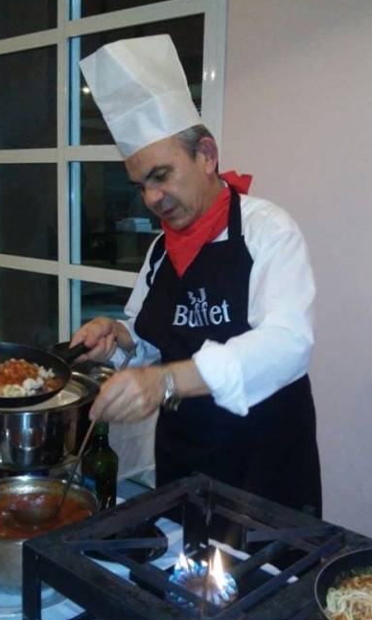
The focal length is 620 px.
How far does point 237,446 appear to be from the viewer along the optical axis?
4.52 feet

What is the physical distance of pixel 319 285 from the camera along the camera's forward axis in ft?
5.94

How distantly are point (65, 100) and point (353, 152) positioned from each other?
136 cm

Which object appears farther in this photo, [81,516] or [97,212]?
[97,212]

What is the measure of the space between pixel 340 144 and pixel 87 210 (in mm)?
1278

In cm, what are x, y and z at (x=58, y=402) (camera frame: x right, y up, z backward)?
(-28, -21, -138)

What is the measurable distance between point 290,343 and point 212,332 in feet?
0.97

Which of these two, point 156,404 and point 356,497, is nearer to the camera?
point 156,404

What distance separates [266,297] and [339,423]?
807 mm

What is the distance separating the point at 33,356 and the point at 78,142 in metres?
1.46

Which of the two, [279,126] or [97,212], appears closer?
[279,126]

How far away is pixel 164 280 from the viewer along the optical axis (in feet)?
4.88

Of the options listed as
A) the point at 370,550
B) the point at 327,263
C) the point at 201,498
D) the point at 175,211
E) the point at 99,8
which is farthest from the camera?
the point at 99,8

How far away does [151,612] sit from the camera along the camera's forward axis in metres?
0.64

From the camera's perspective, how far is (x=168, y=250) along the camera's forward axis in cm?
144

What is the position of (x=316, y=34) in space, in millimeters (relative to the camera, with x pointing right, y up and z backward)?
(364, 764, -1743)

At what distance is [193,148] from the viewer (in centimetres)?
127

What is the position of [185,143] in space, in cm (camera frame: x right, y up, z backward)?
(0, 33, -126)

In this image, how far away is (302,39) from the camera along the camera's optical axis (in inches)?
69.8

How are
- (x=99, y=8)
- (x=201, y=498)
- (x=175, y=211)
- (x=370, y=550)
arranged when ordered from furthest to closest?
(x=99, y=8) > (x=175, y=211) > (x=201, y=498) > (x=370, y=550)

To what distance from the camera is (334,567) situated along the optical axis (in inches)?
27.6

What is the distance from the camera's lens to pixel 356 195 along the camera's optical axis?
171cm

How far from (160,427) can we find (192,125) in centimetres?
72
